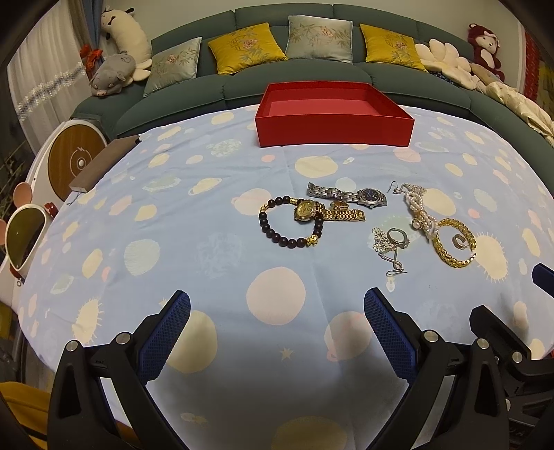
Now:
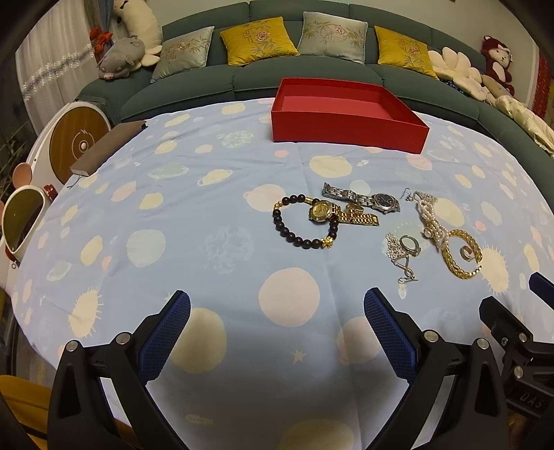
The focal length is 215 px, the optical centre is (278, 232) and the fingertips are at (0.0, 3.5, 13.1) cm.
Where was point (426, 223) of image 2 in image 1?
[414, 215]
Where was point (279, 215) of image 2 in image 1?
[265, 217]
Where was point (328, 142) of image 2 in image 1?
[314, 143]
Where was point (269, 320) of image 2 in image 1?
[257, 319]
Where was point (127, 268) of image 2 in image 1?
[126, 277]
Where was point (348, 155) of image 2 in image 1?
[333, 154]
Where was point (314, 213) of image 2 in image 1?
[299, 213]
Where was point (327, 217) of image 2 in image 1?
[311, 216]
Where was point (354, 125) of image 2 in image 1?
[337, 124]
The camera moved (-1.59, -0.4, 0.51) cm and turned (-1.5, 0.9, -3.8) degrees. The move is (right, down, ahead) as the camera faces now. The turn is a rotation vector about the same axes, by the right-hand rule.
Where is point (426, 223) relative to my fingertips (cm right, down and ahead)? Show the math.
Match in image 1: (414, 215)
Lens distortion: too large to triangulate
Estimated depth ~ 19.1 cm
Right of the camera ~ 15.9 cm
Down from the camera ~ -1.0 cm
From the fingertips = (right, down, depth) - fingertips = (15.9, -1.0, 19.1) - (0.0, 3.5, 13.1) = (15.9, -4.5, 6.0) cm
Would the fingertips close on that exact spot? no
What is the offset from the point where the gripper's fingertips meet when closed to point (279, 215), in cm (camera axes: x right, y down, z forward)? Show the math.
Match in image 1: (265, 217)
Lens distortion: small
Without the rotation = (265, 217) rotated by (1.5, -0.9, 3.8) degrees = (263, 210)
Shift in x = 263 - 279 = -16 px
Pixels from centre = 263 - 278 = -15 px
Depth = (focal length * move right - pixels from centre * move ahead) / shift = (215 * (-1.59) - (-15) * 0.51) / (-16) = (-341.85 - (-7.65)) / (-16) = -334.2 / (-16) = 20.9 cm
Right of the camera = (x - centre x) * depth / focal length = (279 - 278) * 20.9 / 215 = 0.1 cm
Down from the camera = (y - centre y) * depth / focal length = (215 - 232) * 20.9 / 215 = -1.7 cm
From the fingertips = (right, down, depth) - fingertips = (0.1, -1.7, 20.9) - (0.0, 3.5, 13.1) = (0.1, -5.2, 7.8) cm
Would the fingertips close on that exact spot? no
